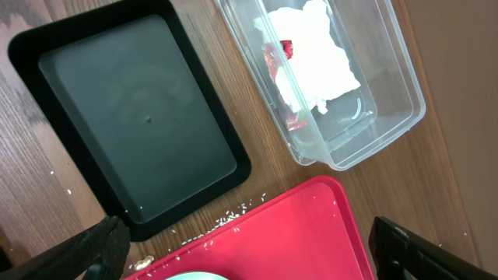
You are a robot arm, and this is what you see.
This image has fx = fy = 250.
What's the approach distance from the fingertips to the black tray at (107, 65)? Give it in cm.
Approximately 26.7 cm.
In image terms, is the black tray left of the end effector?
Yep.
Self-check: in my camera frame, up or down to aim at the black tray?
Up.
